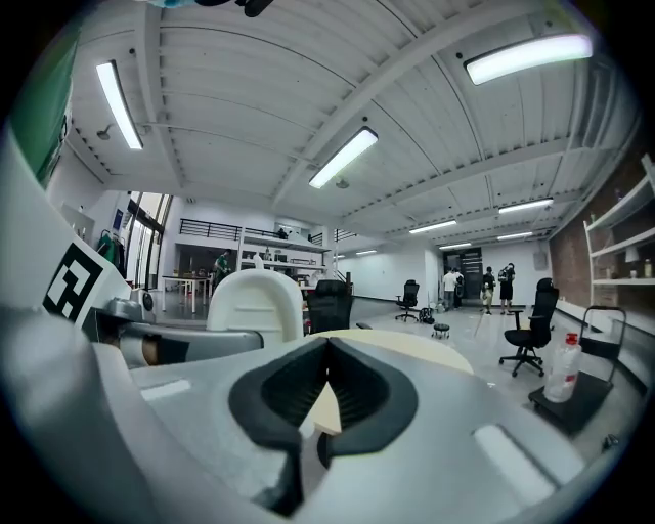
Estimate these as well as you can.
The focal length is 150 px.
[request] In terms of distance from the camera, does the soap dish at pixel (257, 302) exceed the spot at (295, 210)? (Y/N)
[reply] N
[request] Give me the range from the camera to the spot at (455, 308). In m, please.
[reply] approx. 4.499 m
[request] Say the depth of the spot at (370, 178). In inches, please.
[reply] approx. 94.5 in
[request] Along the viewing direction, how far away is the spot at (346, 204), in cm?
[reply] approx. 338.0 cm
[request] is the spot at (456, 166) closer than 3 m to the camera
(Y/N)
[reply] Y
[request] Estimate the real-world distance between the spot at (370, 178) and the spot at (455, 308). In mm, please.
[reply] approx. 5375 mm
